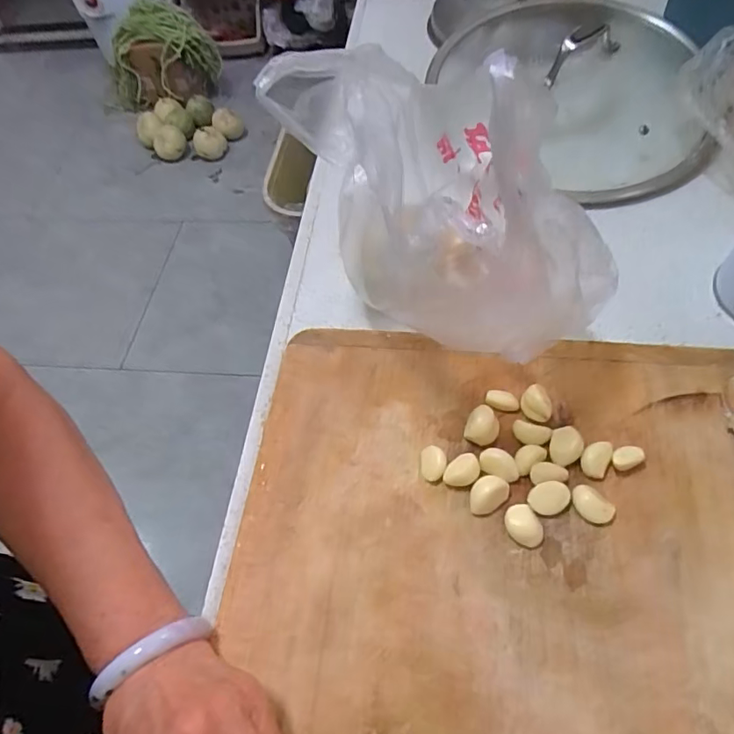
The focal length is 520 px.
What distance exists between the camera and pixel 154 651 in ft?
0.97

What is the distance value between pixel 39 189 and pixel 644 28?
202.6 centimetres

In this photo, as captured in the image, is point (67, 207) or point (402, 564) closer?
point (402, 564)

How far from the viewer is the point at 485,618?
1.086 ft

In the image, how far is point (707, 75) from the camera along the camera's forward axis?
513mm

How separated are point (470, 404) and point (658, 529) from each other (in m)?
0.15

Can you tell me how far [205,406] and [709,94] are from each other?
3.970 ft

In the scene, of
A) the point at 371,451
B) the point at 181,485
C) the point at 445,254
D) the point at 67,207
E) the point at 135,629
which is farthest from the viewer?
the point at 67,207

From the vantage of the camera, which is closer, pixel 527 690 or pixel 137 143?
pixel 527 690

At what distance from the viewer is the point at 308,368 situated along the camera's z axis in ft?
1.43

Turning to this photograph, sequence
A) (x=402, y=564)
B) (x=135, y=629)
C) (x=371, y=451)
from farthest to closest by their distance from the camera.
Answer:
(x=371, y=451), (x=402, y=564), (x=135, y=629)

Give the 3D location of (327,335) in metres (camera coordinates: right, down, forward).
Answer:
(-0.034, -0.027, 0.450)

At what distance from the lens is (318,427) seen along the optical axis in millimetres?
409

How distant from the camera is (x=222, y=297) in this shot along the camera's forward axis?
1549mm

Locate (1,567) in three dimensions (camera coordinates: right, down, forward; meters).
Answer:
(-0.310, 0.170, 0.443)

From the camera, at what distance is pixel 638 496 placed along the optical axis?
35.6 centimetres

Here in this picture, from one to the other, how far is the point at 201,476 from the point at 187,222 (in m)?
0.88

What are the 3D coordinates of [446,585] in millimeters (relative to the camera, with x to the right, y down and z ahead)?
(52, 143, 342)

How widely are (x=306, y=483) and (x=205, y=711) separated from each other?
15.9 cm

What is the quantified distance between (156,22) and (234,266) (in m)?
0.99

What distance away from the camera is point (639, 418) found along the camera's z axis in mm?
383

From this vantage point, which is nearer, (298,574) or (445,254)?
(298,574)

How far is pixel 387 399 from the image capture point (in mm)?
418
